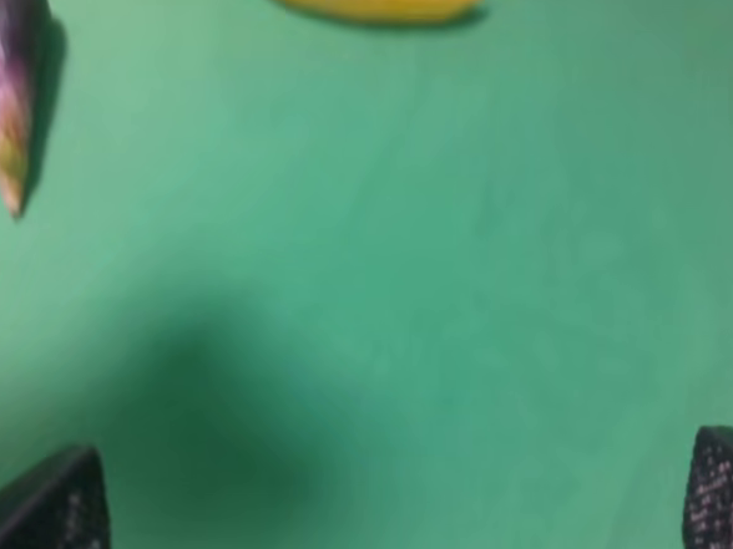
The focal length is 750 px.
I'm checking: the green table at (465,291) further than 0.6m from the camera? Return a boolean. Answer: false
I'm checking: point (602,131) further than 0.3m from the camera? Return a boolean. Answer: true
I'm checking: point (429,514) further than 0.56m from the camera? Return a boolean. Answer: false
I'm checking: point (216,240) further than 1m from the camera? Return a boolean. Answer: false
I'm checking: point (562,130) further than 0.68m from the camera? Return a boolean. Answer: false
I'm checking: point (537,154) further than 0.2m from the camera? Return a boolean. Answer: true
